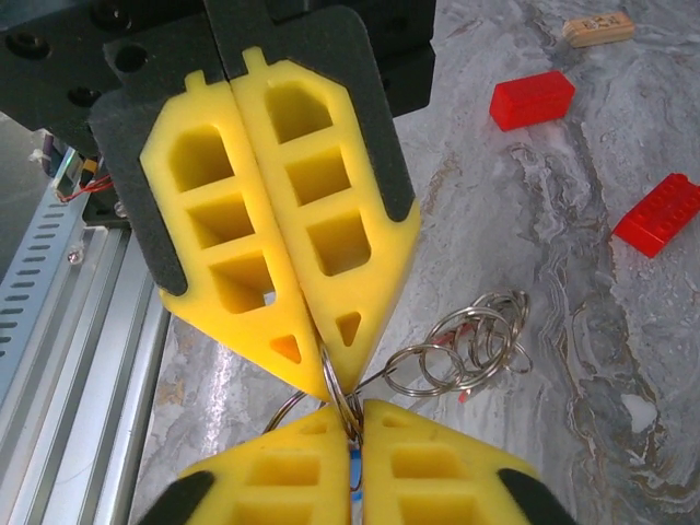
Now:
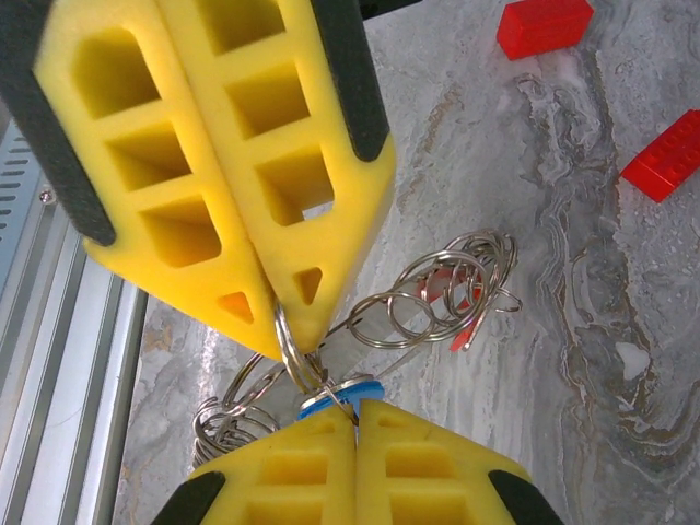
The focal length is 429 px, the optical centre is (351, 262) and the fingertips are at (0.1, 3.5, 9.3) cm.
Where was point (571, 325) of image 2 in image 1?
[575, 377]
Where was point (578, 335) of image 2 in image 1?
[582, 387]
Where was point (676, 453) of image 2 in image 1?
[693, 510]
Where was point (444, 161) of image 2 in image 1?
[445, 222]
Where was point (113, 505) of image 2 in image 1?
out of view
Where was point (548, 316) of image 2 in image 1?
[552, 368]
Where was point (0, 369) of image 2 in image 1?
[17, 422]
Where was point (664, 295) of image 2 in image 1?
[665, 347]
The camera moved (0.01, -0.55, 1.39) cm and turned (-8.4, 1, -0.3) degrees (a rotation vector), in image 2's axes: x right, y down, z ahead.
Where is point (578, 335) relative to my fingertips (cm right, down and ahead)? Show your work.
Same point in image 1: (582, 387)
Lens distortion: small, but the shift is too small to rely on once the turn is undone
Estimated depth ~ 25.2 cm
Right of the camera ~ 13.5 cm
Down from the camera ~ 4.3 cm
From the fingertips = (right, down, depth) - fingertips = (13.5, 4.3, 25.2) - (0.1, 3.5, 9.3) = (13.4, 0.8, 15.9) cm
Between the fingers? no
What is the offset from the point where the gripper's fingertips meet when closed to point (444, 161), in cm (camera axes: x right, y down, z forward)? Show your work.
Same point in image 1: (445, 222)
Lens distortion: small
With the camera's turn undone = (445, 222) rotated by (8.4, -1, 0.3) degrees = (440, 158)
Shift in x = 440 - 444 = -4 px, too small to triangulate
Estimated depth ~ 30.5 cm
Right of the camera = (x - centre x) * depth / focal length = (444 - 351) * 30.5 / 429 = 6.6 cm
Down from the camera = (y - centre y) * depth / focal length = (161 - 262) * 30.5 / 429 = -7.2 cm
From the fingertips = (right, down, depth) - fingertips = (6.6, -7.2, 30.5) - (0.1, 3.5, 9.3) = (6.5, -10.7, 21.2) cm
Between the fingers? no
